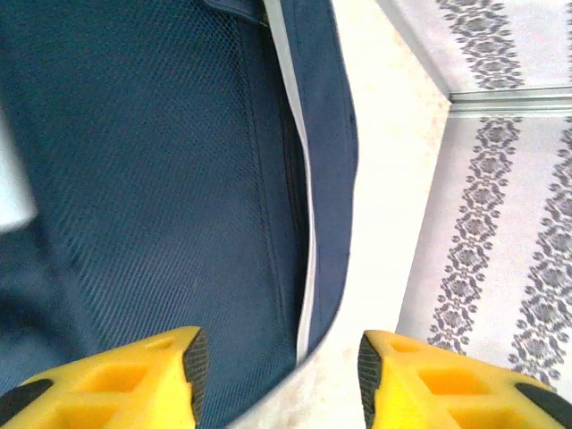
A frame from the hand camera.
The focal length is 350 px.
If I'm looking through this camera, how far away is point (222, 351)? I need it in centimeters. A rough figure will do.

Close to 18 centimeters.

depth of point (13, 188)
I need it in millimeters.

108 millimeters, roughly.

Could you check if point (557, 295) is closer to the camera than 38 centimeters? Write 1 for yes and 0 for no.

0

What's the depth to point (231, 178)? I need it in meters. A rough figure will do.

Around 0.17 meters.

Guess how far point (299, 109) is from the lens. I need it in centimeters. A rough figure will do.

17 centimeters or so.

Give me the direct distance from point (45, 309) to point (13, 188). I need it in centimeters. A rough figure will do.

~4 centimeters

